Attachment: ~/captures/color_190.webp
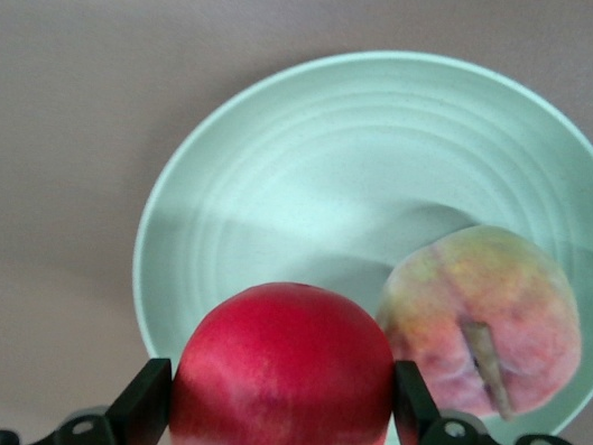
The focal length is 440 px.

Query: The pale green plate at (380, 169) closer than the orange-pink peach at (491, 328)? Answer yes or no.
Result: No.
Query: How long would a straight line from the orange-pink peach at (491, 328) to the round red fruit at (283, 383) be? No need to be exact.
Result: Approximately 86 millimetres.
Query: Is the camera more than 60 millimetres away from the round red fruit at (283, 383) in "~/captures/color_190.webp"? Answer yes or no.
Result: Yes.
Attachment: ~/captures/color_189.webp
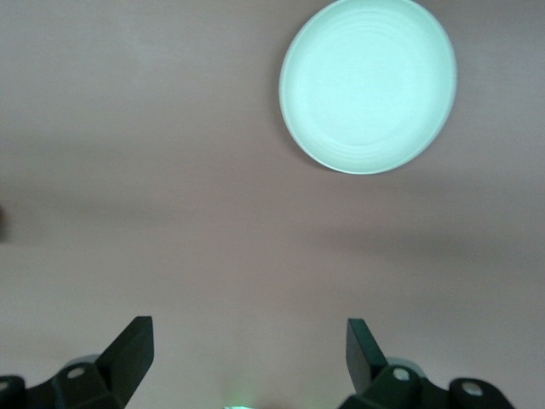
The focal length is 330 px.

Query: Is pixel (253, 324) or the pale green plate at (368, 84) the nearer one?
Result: The pale green plate at (368, 84).
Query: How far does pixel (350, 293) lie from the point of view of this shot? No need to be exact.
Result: Approximately 551 millimetres.
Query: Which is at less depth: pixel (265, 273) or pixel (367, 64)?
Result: Pixel (367, 64).
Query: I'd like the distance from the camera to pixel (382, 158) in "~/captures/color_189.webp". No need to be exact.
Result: Approximately 469 millimetres.
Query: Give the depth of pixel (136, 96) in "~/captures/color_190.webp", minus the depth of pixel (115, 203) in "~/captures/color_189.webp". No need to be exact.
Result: -324 millimetres.
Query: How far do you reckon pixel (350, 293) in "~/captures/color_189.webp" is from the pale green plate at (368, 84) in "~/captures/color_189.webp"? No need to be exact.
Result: Approximately 329 millimetres.
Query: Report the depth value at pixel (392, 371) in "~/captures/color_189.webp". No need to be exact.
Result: Approximately 105 millimetres.
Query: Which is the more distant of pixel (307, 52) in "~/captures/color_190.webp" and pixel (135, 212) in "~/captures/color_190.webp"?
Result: Pixel (135, 212) in "~/captures/color_190.webp".
